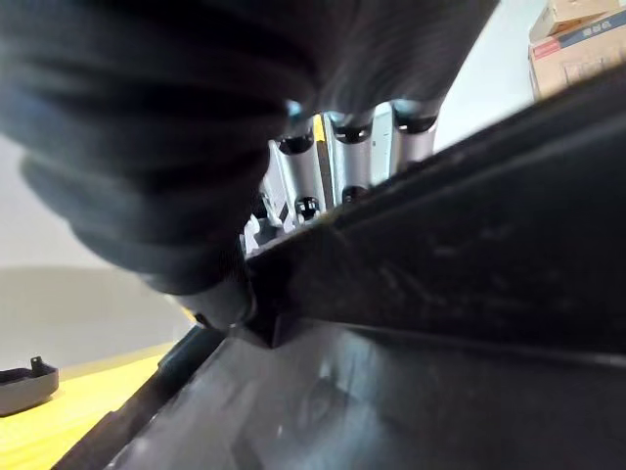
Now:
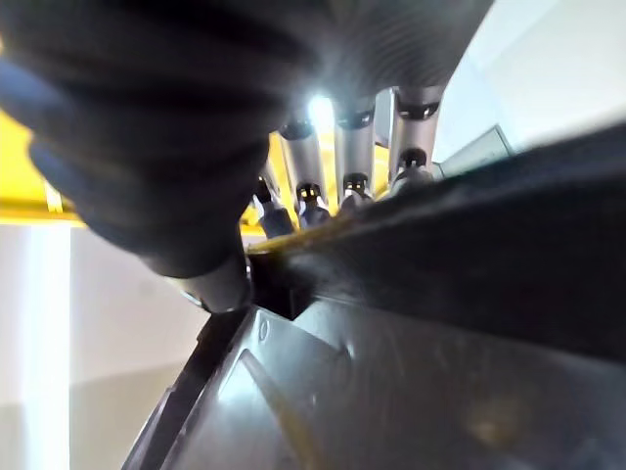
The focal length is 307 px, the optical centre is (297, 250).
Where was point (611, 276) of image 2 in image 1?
on the gripper
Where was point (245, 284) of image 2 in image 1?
on the gripper
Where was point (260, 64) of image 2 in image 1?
on the gripper
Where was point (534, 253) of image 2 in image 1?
on the gripper
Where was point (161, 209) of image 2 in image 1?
on the gripper
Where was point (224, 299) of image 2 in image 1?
on the gripper
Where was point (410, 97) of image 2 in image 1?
on the gripper
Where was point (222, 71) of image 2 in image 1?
on the gripper
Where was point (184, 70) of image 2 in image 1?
on the gripper
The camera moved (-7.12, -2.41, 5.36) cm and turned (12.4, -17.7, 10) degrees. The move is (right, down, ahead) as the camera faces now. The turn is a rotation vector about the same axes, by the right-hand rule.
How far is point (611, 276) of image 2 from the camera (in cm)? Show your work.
Match in image 1: it moves with the camera, so can't triangulate
Depth by eye: about 4.7 cm
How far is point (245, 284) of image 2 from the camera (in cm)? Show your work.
Match in image 1: it moves with the camera, so can't triangulate
Depth by eye: about 9.8 cm
